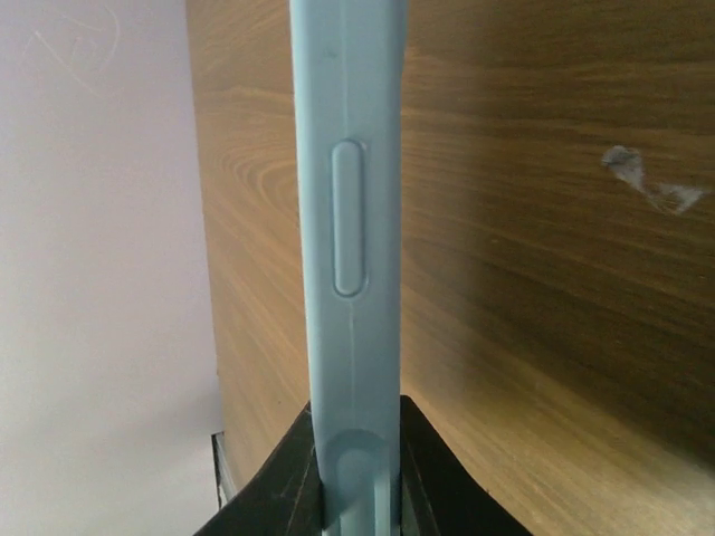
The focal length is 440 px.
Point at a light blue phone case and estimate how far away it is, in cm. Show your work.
Pixel: (349, 168)
Edge pixels: (304, 268), (399, 268)
Apparent size = 399 - 304 = 95 px
True size ≈ 1.1 cm
Distance = focal length * true size / apparent size = 440 * 1.1 / 95 = 5.1 cm
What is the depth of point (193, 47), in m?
0.407
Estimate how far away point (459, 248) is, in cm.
12.1
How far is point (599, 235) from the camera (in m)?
0.085
